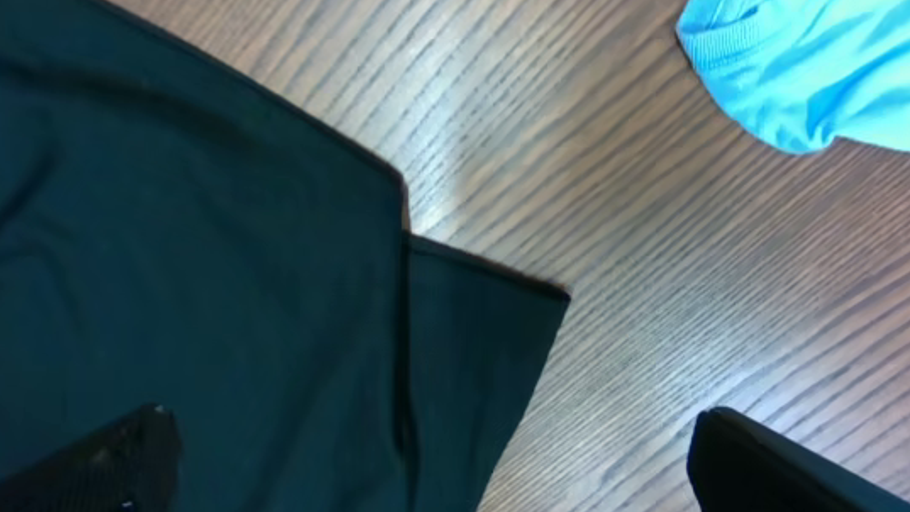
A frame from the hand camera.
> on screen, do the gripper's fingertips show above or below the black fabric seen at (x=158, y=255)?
below
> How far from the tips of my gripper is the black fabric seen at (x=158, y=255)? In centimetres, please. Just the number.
26.2
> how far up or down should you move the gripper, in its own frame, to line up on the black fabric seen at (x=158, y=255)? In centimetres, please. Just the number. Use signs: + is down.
6.7
